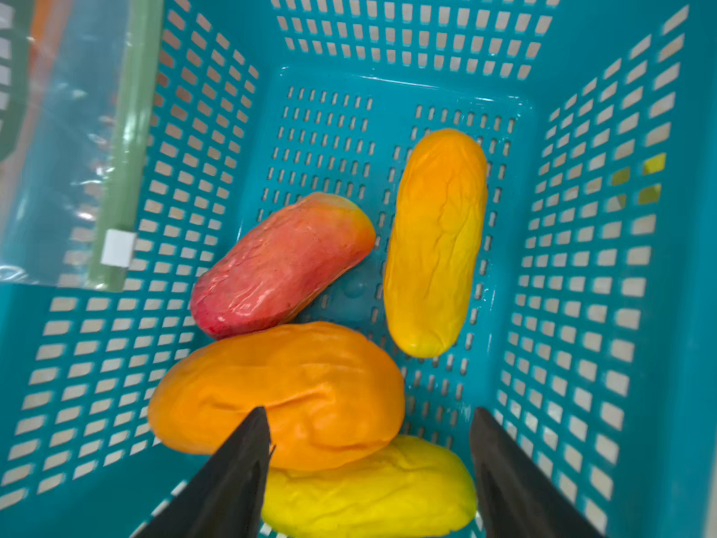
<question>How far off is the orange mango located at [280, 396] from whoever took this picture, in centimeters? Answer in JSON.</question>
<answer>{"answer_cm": 14.2}</answer>
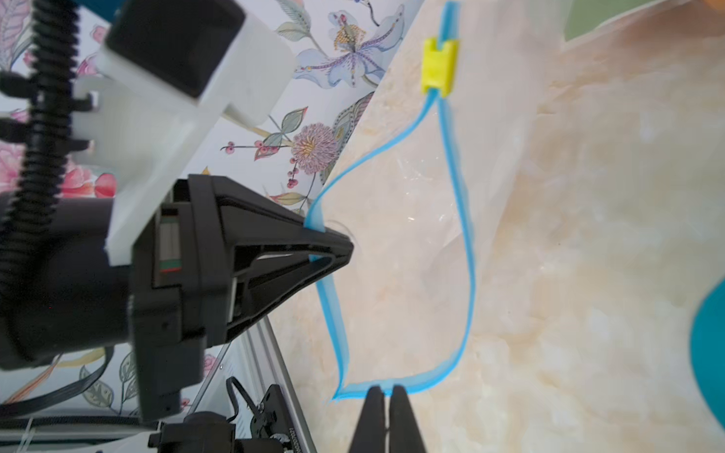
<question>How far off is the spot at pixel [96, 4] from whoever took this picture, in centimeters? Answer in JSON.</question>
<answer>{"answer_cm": 9.3}</answer>
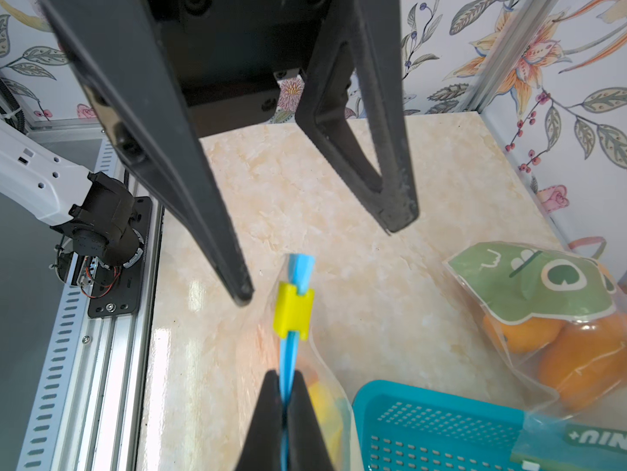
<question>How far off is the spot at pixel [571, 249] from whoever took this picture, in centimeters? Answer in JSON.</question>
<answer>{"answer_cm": 56.8}</answer>
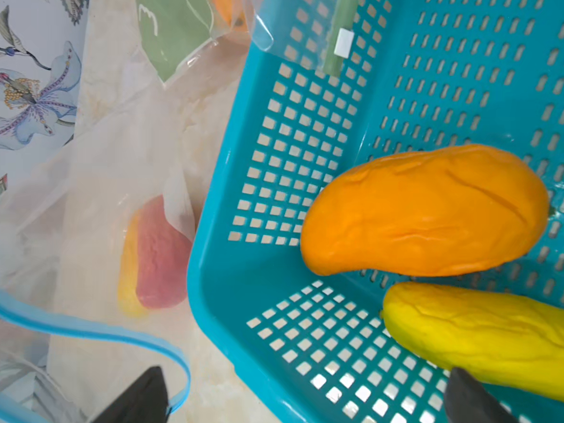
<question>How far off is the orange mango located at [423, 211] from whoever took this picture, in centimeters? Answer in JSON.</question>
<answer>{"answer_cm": 16.5}</answer>
